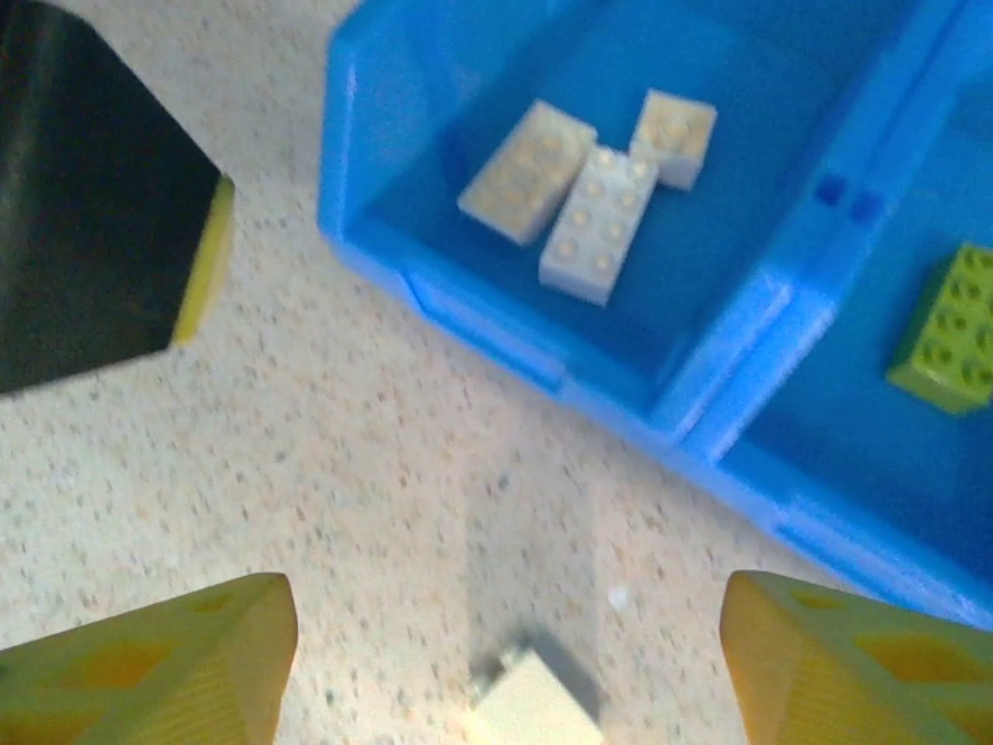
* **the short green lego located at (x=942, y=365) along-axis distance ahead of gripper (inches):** 5.7
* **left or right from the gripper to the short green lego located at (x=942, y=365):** right
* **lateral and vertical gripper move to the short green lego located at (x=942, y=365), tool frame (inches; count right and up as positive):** 6.8, -1.1
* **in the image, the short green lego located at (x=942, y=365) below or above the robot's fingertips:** above
